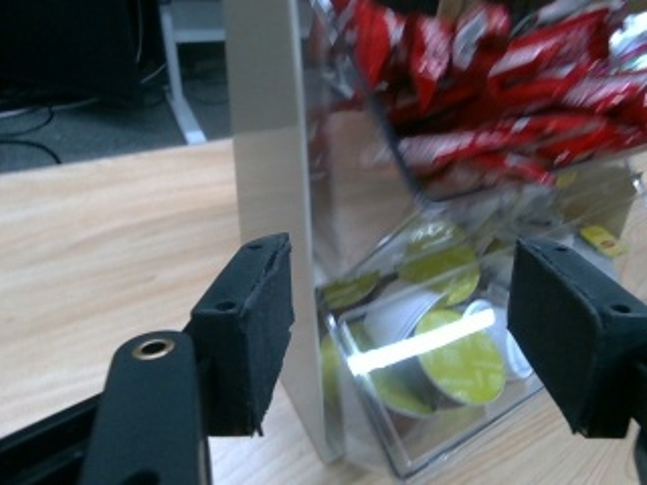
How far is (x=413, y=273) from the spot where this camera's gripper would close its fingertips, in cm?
14.6

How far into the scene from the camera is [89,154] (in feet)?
5.017

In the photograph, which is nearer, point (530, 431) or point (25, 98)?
point (530, 431)

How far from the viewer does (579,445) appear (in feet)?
0.899

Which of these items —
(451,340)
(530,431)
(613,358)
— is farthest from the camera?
(530,431)

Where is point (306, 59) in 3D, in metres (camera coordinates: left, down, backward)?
(0.005, -0.059, -0.143)

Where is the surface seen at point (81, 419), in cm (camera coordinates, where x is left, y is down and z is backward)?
(3.4, 2.5, -6.5)

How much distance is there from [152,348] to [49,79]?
1.834 meters

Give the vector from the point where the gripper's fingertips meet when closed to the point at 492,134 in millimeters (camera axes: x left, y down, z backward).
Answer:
(-29, -39, -10)

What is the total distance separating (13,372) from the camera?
0.287 m

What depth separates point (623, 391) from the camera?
0.068 m

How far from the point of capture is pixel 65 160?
1494 millimetres

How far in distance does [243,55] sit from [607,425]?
17.7 cm

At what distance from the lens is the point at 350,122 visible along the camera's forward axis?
0.134m

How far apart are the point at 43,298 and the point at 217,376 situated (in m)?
0.313

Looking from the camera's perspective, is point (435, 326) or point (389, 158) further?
point (435, 326)

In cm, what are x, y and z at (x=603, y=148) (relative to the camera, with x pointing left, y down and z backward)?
(-9.2, -3.1, -13.7)

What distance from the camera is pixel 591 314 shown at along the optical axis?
0.068 metres

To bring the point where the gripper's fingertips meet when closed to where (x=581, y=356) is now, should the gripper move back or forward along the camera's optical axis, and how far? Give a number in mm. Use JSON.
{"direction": "back", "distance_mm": 42}

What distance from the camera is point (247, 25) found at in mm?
170

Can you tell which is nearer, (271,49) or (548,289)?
(548,289)

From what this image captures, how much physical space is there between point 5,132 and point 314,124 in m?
1.803

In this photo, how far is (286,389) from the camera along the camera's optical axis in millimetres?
290

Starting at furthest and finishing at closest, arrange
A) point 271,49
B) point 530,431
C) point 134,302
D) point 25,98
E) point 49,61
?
point 25,98 → point 49,61 → point 134,302 → point 530,431 → point 271,49

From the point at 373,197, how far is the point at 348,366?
8.6cm

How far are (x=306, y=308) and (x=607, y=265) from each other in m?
0.227

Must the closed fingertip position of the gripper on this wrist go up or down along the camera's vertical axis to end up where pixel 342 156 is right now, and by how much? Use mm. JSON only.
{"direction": "up", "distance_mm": 36}
